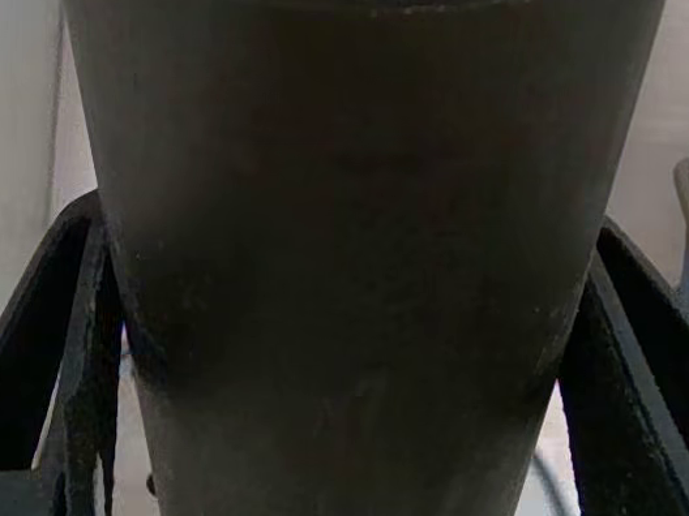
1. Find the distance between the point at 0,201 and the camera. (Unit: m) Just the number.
0.157
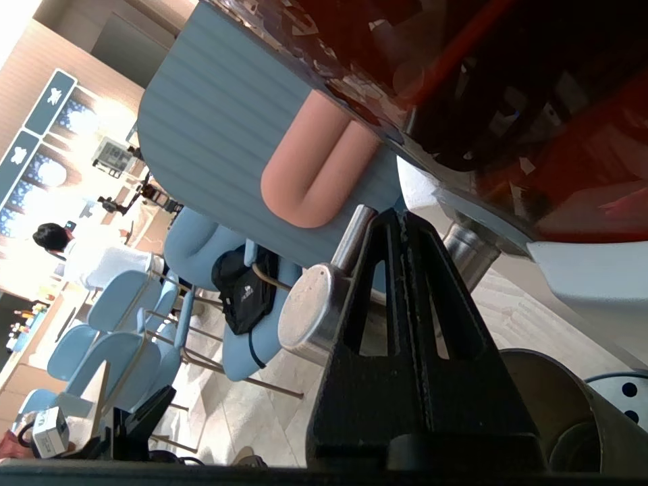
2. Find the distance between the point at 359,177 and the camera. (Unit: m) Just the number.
1.176
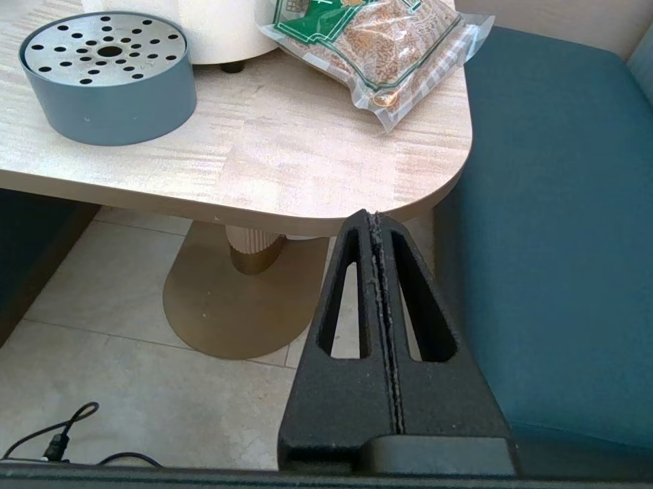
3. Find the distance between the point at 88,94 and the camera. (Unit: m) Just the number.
0.297
